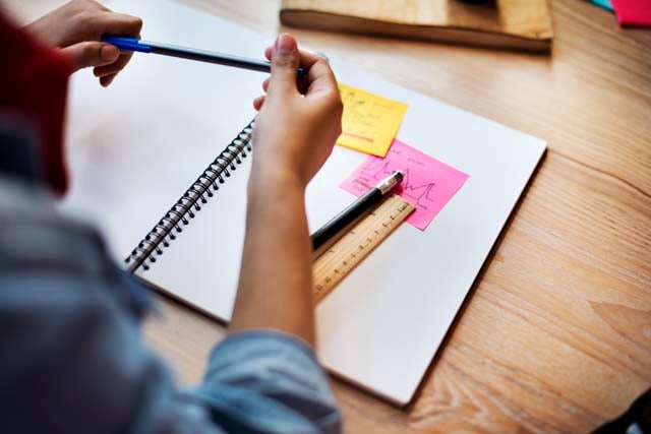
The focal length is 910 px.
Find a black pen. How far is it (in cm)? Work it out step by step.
Position in the image: (191, 53)
Endpoints: (102, 39), (303, 73)
Span in pixels = sqrt((303 - 102)^2 + (73 - 39)^2) = 204 px
True span ≈ 15.8 cm
Depth = focal length * true span / span in pixels = 910 * 15.8 / 204 = 70.5 cm
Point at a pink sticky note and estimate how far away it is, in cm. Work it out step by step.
Position in the image: (415, 183)
Endpoints: (355, 169), (458, 190)
Span in pixels = sqrt((458 - 355)^2 + (190 - 169)^2) = 105 px
True span ≈ 8.2 cm
Depth = focal length * true span / span in pixels = 910 * 8.2 / 105 = 71.1 cm
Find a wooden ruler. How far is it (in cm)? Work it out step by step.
Position in the image: (358, 244)
Endpoints: (314, 287), (404, 199)
Span in pixels = sqrt((404 - 314)^2 + (287 - 199)^2) = 126 px
True span ≈ 9.1 cm
Depth = focal length * true span / span in pixels = 910 * 9.1 / 126 = 65.7 cm
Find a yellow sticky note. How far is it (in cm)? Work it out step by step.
Position in the image: (369, 121)
Endpoints: (340, 83), (388, 149)
Span in pixels = sqrt((388 - 340)^2 + (149 - 83)^2) = 82 px
True span ≈ 6.6 cm
Depth = focal length * true span / span in pixels = 910 * 6.6 / 82 = 73.2 cm
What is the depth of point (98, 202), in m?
0.66
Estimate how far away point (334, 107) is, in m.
0.65
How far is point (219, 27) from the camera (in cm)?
78.5
